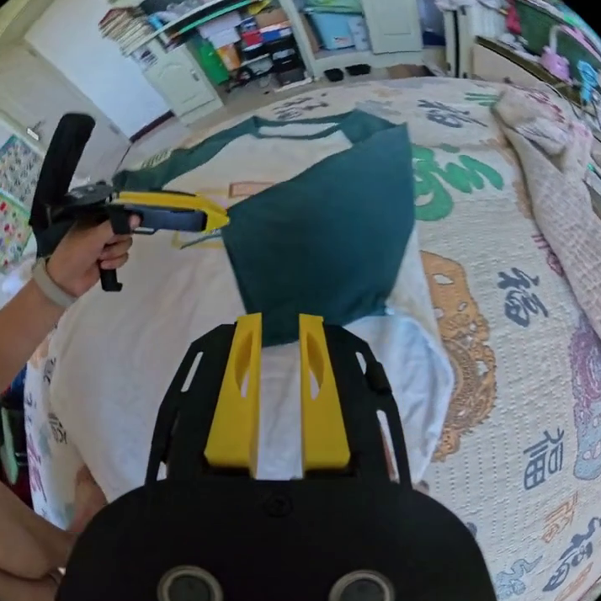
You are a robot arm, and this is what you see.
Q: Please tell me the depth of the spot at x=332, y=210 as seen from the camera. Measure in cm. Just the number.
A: 26.3
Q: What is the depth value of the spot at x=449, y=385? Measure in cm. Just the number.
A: 16.9
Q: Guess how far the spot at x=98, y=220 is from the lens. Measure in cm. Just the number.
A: 16.7
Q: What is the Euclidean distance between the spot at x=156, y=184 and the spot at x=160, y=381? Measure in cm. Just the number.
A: 41.8
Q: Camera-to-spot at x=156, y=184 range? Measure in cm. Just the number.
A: 42.1
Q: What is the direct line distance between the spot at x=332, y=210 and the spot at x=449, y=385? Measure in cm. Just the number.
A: 21.4
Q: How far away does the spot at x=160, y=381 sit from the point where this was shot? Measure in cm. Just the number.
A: 23.4
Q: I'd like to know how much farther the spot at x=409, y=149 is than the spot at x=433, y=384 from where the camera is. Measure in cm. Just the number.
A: 9.6
